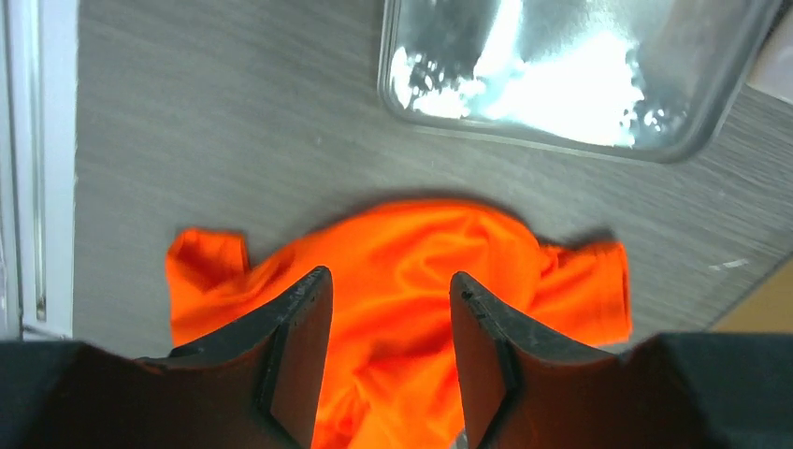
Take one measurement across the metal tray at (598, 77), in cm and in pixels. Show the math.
Physical size: about 19.6 cm
Edges: (378, 81), (742, 81)
Size in pixels = 742 - 378 = 364 px
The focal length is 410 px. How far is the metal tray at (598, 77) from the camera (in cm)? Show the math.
Depth = focal length * physical size / size in pixels = 410 * 19.6 / 364 = 22.1 cm
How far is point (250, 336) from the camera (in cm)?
8.4
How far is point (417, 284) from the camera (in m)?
0.267
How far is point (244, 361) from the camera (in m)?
0.066
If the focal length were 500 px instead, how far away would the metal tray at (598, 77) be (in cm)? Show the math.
Depth = focal length * physical size / size in pixels = 500 * 19.6 / 364 = 26.9 cm
